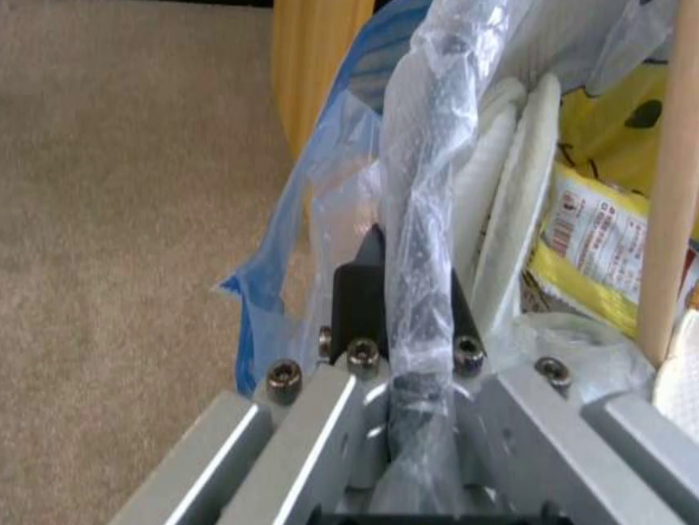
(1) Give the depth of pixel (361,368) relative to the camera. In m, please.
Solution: 0.098
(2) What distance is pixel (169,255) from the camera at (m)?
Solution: 0.569
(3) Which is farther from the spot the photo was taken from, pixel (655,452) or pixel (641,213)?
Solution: pixel (641,213)
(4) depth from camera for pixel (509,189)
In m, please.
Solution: 0.159
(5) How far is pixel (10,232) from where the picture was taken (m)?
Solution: 0.531
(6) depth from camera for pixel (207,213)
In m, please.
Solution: 0.622
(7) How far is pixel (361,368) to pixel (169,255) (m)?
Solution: 0.539
